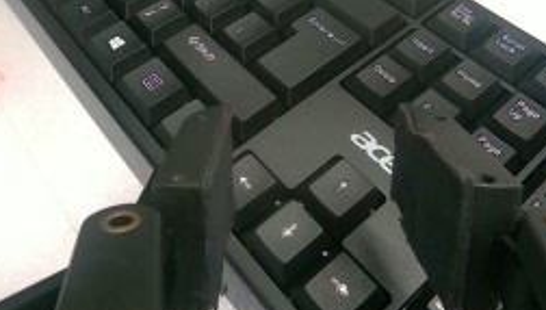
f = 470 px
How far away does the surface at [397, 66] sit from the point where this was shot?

15.1 cm

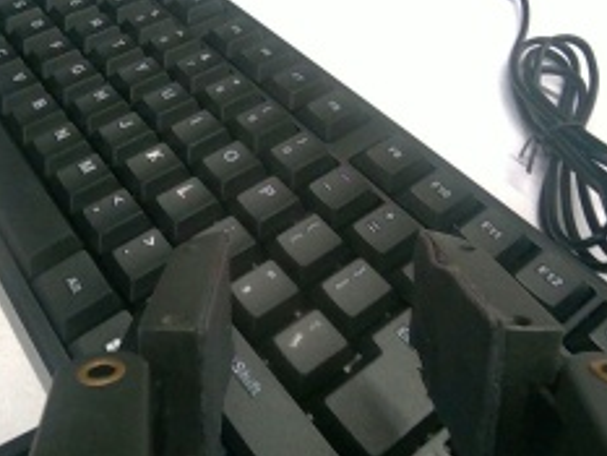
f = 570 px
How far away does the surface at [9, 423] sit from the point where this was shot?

14.0 cm

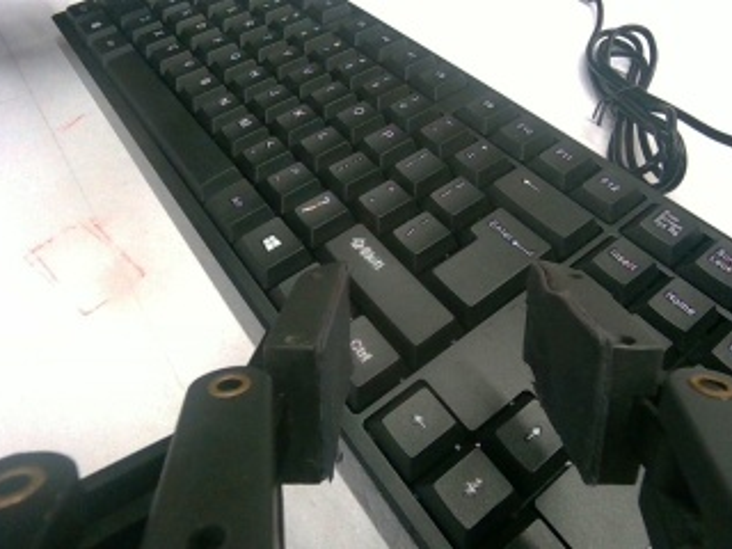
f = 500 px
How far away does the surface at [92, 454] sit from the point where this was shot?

14.0 cm

